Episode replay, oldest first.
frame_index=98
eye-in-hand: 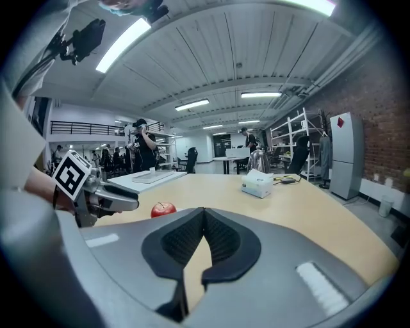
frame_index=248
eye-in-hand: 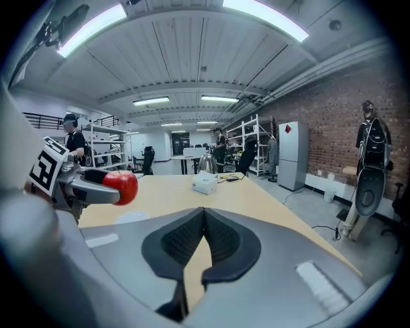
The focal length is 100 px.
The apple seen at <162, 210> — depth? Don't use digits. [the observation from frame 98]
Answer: twenty-five centimetres
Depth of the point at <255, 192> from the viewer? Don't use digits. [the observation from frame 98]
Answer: forty-one centimetres
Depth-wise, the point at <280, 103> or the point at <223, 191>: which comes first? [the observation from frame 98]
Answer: the point at <223, 191>
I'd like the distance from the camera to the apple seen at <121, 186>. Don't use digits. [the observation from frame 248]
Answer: fifteen centimetres
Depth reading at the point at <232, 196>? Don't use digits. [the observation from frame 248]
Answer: forty-nine centimetres
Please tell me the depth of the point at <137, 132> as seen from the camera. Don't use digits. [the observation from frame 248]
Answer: four hundred forty-three centimetres
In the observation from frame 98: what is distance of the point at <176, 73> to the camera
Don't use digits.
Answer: one hundred seventy-five centimetres
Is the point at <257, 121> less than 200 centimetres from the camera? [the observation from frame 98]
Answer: no
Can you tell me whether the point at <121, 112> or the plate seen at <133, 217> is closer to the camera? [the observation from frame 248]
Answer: the plate seen at <133, 217>
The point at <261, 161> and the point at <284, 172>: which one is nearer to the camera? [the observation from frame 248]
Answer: the point at <284, 172>
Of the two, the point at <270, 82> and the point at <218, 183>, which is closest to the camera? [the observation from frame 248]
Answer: the point at <218, 183>
